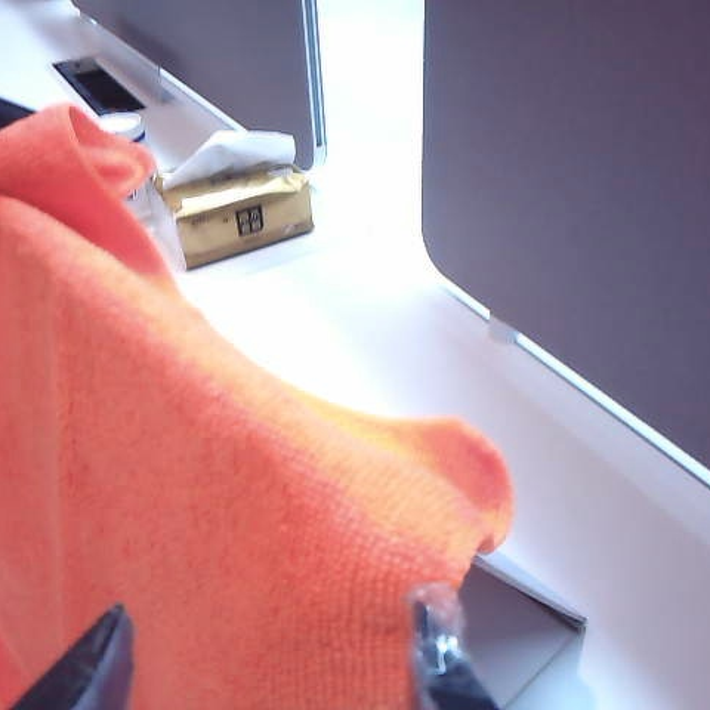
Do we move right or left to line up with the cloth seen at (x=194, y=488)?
left
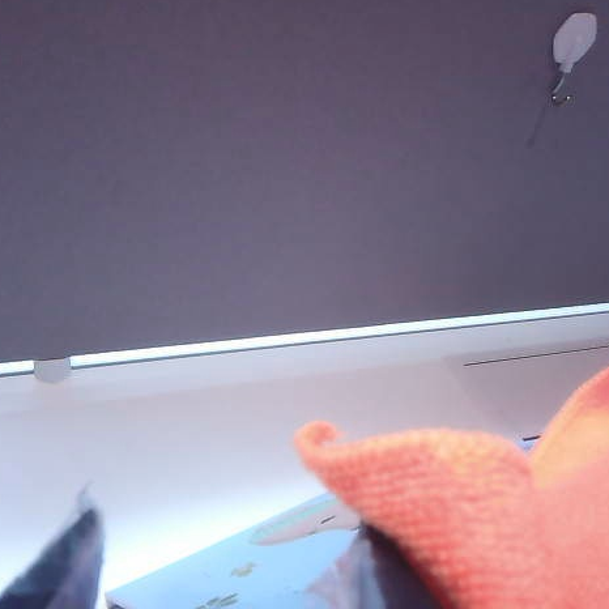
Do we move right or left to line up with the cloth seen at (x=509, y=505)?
right
